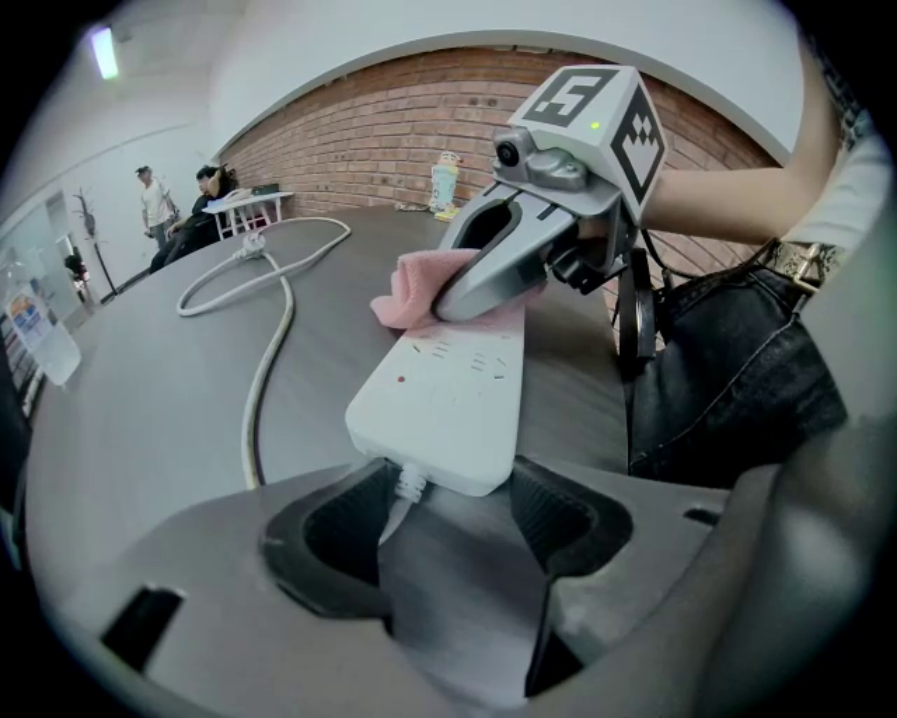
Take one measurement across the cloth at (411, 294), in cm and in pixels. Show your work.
Actual size ~ 6.0 cm
Edge pixels: (390, 327), (440, 250)
Apparent size = sqrt((440 - 390)**2 + (327 - 250)**2) = 92 px
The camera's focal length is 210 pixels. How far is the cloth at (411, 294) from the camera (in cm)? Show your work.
Depth = focal length * actual size / apparent size = 210 * 6.0 / 92 = 13.7 cm
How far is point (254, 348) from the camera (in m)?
0.142
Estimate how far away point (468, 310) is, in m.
0.139
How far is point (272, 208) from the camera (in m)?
1.164
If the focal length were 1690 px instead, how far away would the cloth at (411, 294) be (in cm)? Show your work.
Depth = focal length * actual size / apparent size = 1690 * 6.0 / 92 = 110.2 cm
